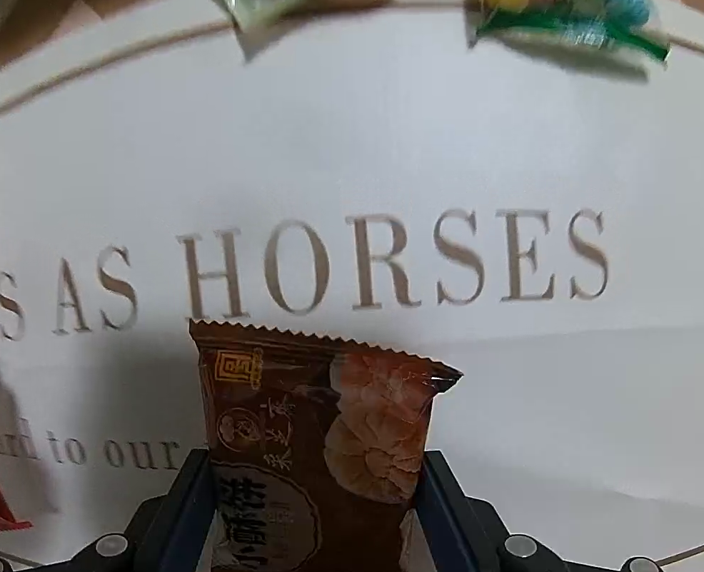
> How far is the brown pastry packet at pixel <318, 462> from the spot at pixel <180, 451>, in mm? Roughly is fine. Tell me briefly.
About 74 mm.
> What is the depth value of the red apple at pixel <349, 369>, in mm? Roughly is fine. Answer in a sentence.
I can't see the red apple here.
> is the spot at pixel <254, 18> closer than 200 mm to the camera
Yes
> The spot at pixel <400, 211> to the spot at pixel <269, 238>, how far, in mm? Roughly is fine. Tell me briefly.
Around 42 mm.
